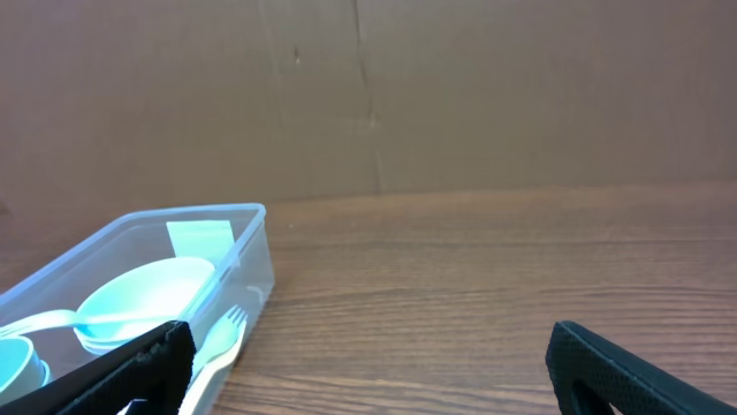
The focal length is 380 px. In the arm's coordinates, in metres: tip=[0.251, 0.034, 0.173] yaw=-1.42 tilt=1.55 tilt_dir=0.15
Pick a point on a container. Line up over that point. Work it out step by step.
Container: pixel (213, 232)
Going straight down, the gripper lands: below the picture
Gap right in the picture ≈ -0.194 m
Gap up in the picture ≈ 0.307 m
Picture right, in the arm's axes = (cos(yaw), sin(yaw)) = (cos(-1.42), sin(-1.42)) = (0.150, -0.989)
Picture up, in the arm's axes = (-sin(yaw), cos(yaw)) = (0.989, 0.150)
Move = gap right * picture right + gap up * picture up = -0.194 * (0.150, -0.989) + 0.307 * (0.989, 0.150) = (0.275, 0.238) m
Goal = tip + move = (0.251, 0.034) + (0.275, 0.238) = (0.526, 0.272) m
Distance to move = sqrt(0.275^2 + 0.238^2) = 0.364 m
Lined up before moving (within 0.02 m)? 0.364 >= 0.02, so no
